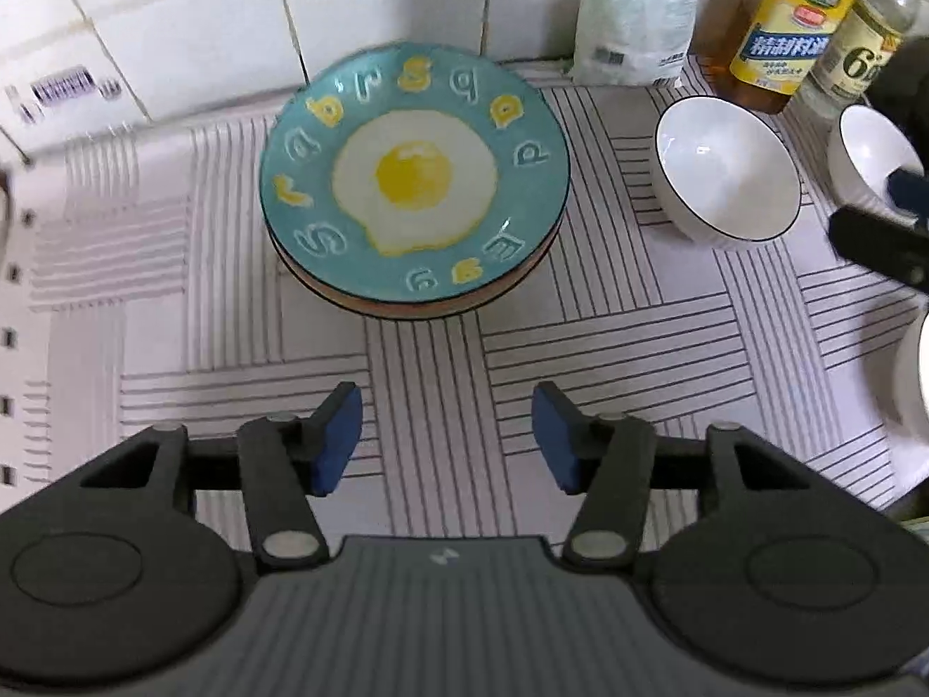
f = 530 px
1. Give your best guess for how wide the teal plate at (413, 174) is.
Maybe 20.4cm.
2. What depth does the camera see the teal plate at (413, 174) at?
Roughly 36.0cm from the viewpoint.
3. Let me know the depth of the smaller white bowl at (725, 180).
37.6cm or so.
